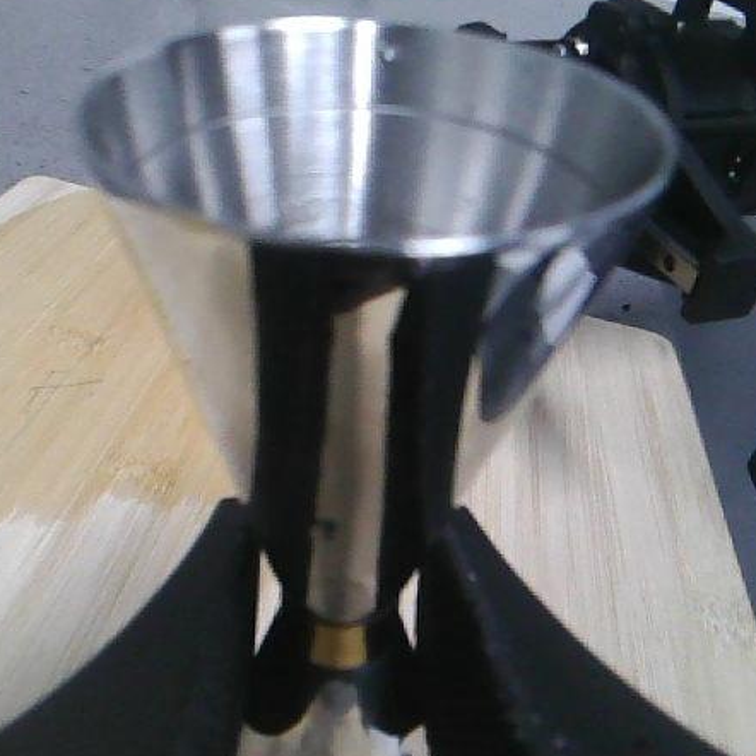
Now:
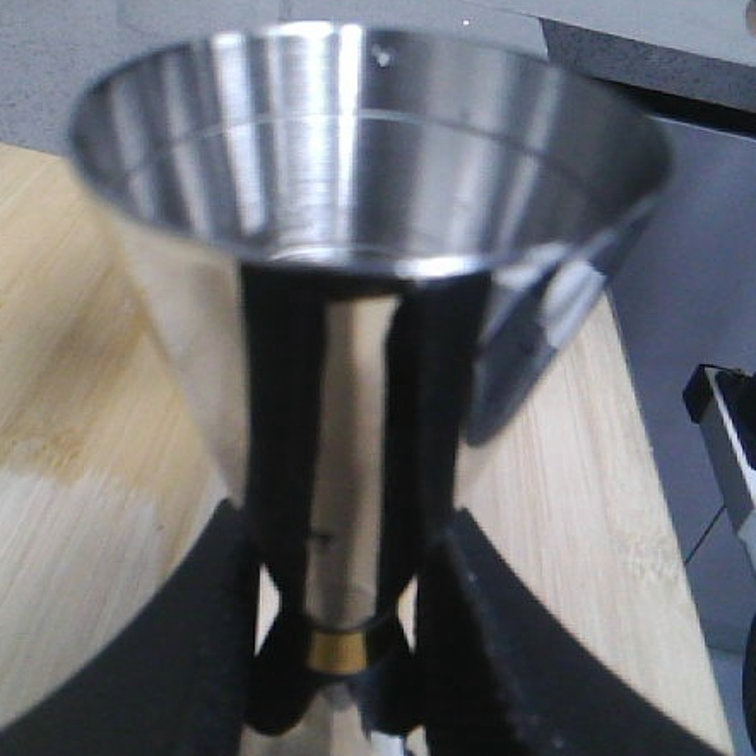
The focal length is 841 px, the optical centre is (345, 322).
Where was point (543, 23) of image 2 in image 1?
hidden
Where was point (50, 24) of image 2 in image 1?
hidden
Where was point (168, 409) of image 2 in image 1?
hidden
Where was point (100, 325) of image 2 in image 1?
hidden
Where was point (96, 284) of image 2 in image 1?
hidden
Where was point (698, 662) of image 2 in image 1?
out of view
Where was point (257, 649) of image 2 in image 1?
on the gripper
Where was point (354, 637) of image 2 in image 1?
moved
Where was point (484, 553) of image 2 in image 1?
on the gripper
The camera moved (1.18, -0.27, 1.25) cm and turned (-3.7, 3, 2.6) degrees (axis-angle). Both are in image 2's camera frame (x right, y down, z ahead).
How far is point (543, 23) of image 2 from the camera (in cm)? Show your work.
Same point in image 1: hidden, so can't triangulate
Depth by eye ~ 74.9 cm
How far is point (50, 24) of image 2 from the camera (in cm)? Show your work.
Same point in image 1: hidden, so can't triangulate
Depth by eye ~ 50.4 cm
